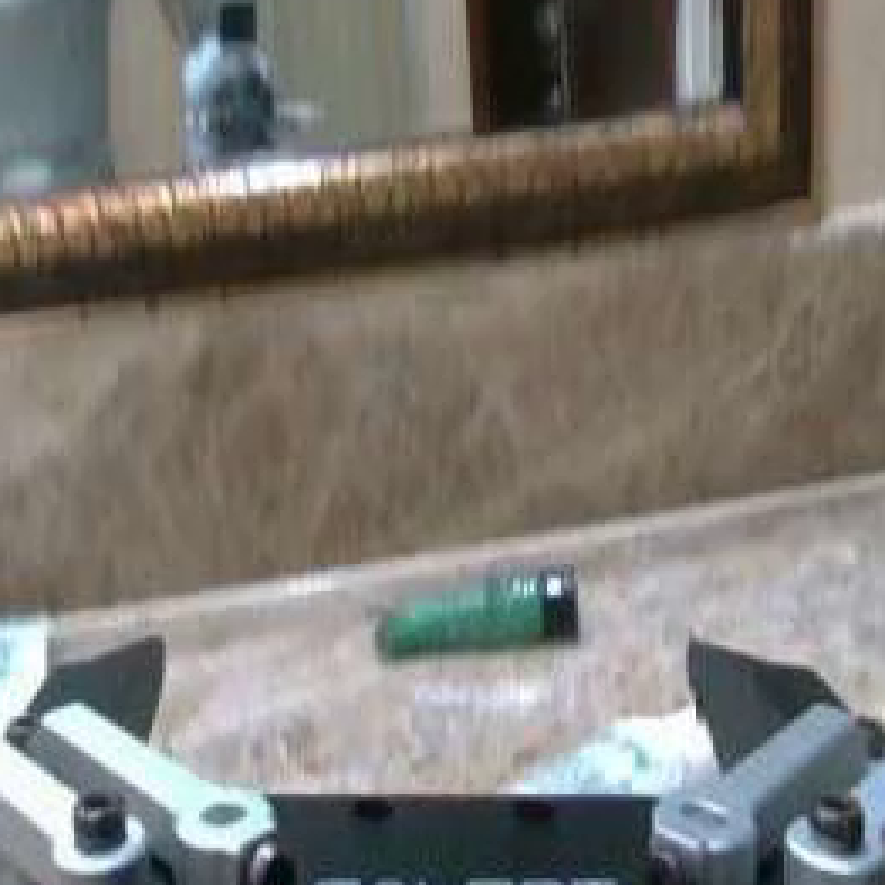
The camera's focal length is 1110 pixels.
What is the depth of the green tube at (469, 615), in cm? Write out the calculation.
True size ≈ 9.7 cm
Edge pixels: (381, 625), (576, 605)
Size in the image = √((576 − 381)² + (625 − 605)²) = 196 px
Distance = focal length × true size / size in the image = 1110 × 9.7 / 196 = 54.9 cm
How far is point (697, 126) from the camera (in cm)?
60.3
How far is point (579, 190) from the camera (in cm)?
60.8
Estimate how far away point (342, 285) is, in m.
0.609
